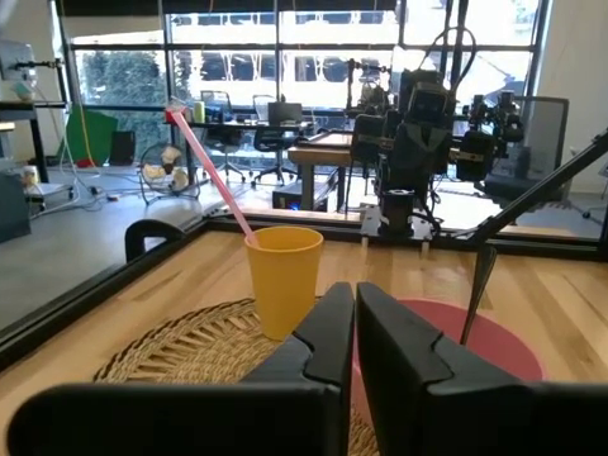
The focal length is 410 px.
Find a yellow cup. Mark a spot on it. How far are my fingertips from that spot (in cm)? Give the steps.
Where the fingertips would meet: pixel (356, 303), depth ≈ 11.0 cm
Yellow cup: pixel (285, 257), depth ≈ 38.8 cm
Ahead = object depth − fingertip depth = 38.8 − 11.0 = 27.8 cm
Right of the fingertips ≈ -4.1 cm
Down from the fingertips ≈ 0.5 cm
Distance = √(ahead² + right² + down²) = √(27.8² + (-4.1)² + 0.5²) = 28.1 cm
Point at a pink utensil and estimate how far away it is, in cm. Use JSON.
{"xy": [237, 213], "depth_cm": 39.3}
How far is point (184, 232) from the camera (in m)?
0.715
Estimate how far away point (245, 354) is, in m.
0.414
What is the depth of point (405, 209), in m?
0.734
